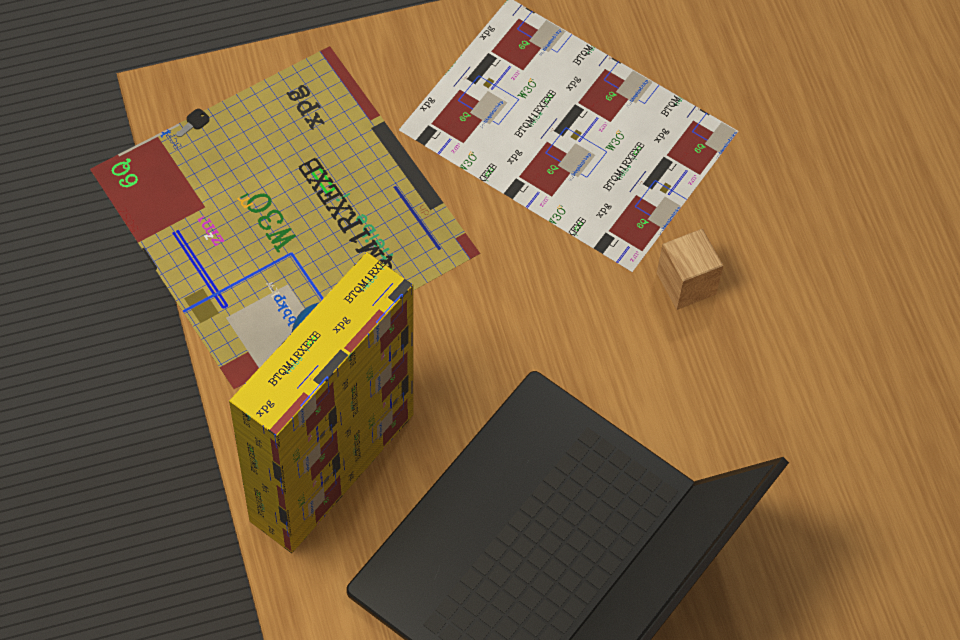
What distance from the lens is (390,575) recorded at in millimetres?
2200

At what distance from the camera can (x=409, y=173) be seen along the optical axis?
7.931 feet

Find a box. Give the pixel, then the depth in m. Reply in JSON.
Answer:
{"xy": [326, 402], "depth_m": 2.032}

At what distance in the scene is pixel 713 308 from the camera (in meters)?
2.354

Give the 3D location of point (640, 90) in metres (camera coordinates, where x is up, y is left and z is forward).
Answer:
(0.248, -0.173, 2.472)

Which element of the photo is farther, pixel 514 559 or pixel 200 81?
pixel 200 81

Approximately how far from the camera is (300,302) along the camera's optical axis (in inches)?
92.29

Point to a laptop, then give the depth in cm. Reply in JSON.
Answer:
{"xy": [553, 532], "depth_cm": 222.3}

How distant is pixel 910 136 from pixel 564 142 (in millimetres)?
372

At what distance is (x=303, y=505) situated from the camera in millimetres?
2157

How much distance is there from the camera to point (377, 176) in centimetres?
241.5

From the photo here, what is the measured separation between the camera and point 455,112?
2.454 metres

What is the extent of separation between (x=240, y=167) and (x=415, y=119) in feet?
0.637

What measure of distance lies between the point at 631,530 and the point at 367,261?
1.306 ft

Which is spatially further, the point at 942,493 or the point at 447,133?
the point at 447,133

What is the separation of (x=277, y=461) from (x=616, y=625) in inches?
13.61

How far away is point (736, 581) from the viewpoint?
7.279 ft

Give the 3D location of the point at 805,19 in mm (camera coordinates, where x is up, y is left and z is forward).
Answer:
(331, -358, 2520)
